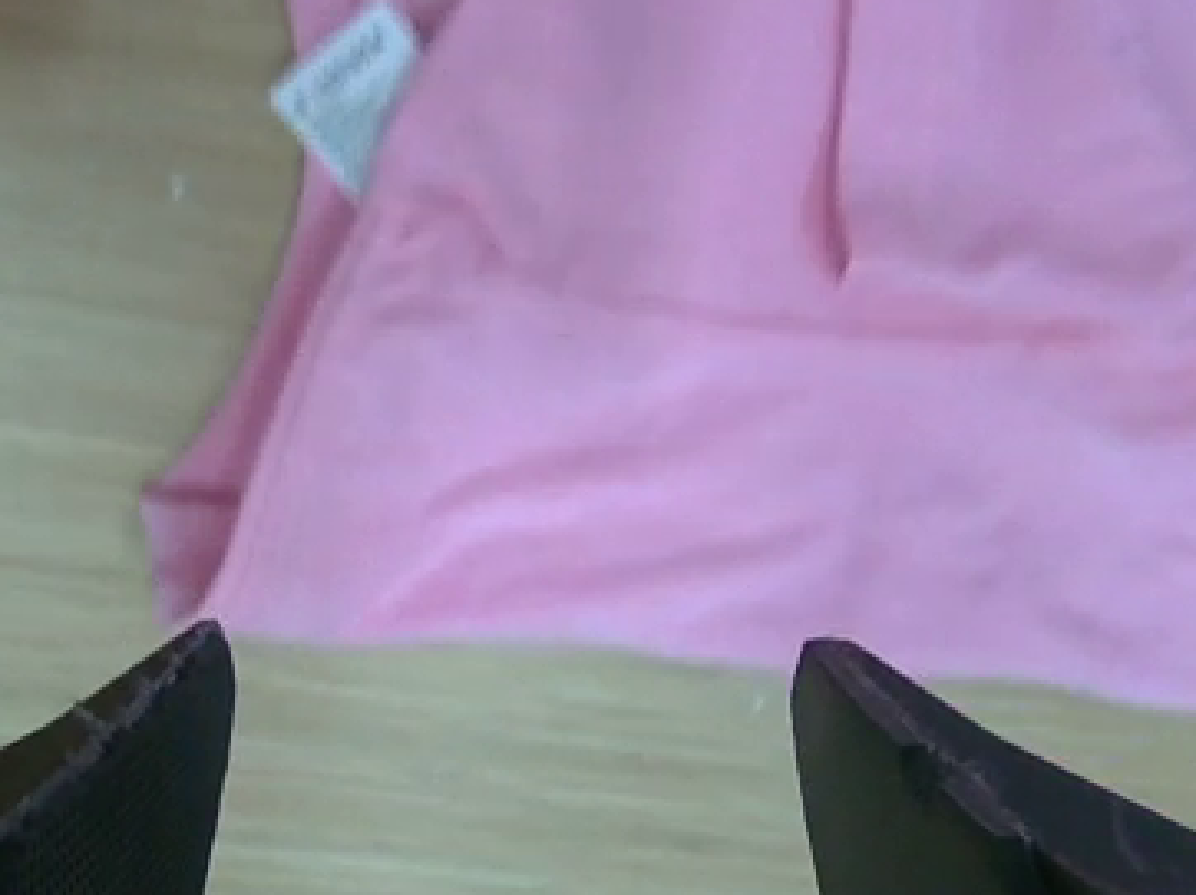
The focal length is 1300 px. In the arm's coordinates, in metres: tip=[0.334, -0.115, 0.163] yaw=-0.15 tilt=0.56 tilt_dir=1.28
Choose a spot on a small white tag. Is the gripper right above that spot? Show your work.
Small white tag: at (351, 90)
Going straight down, the gripper lands at: (470, 370)
Error right in the image ≈ -0.024 m
Error up in the image ≈ 0.059 m
Image right, in the arm's axes = (cos(yaw), sin(yaw)) = (cos(-0.15), sin(-0.15)) = (0.989, -0.149)
Image up, in the arm's axes = (-sin(yaw), cos(yaw)) = (0.149, 0.989)
Move = error right × image right + error up × image up = -0.024 × (0.989, -0.149) + 0.059 × (0.149, 0.989) = (-0.015, 0.062) m
New position = tip + move = (0.334, -0.115) + (-0.015, 0.062) = (0.319, -0.053) m
Length of the move = √((-0.015)² + 0.062²) = 0.064 m
Lined up (within 0.02 m)? 0.064 ≥ 0.02, so no
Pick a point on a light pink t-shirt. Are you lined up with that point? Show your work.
Light pink t-shirt: at (1078, 196)
Going straight down, the gripper lands at: (470, 370)
Error right in the image ≈ 0.134 m
Error up in the image ≈ 0.037 m
Image right, in the arm's axes = (cos(yaw), sin(yaw)) = (cos(-0.15), sin(-0.15)) = (0.989, -0.149)
Image up, in the arm's axes = (-sin(yaw), cos(yaw)) = (0.149, 0.989)
Move = error right × image right + error up × image up = 0.134 × (0.989, -0.149) + 0.037 × (0.149, 0.989) = (0.138, 0.017) m
New position = tip + move = (0.334, -0.115) + (0.138, 0.017) = (0.472, -0.098) m
Length of the move = √(0.138² + 0.017²) = 0.139 m
Lined up (within 0.02 m)? 0.139 ≥ 0.02, so no
